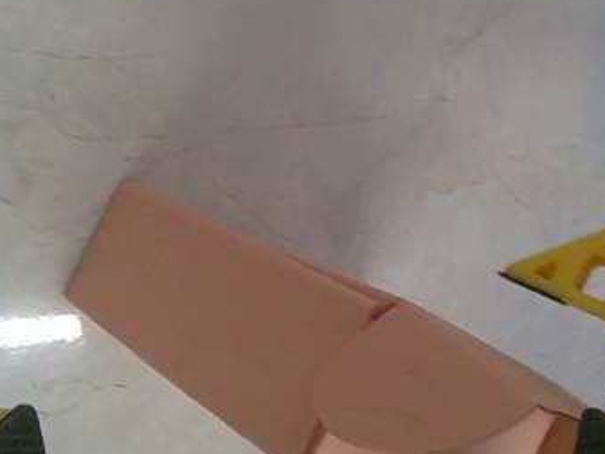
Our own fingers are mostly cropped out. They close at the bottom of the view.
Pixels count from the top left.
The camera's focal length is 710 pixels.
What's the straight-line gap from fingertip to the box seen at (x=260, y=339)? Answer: 8.1 centimetres.
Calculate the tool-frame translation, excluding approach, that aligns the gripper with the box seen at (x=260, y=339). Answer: 1.1 centimetres to the left, 3.9 centimetres down.
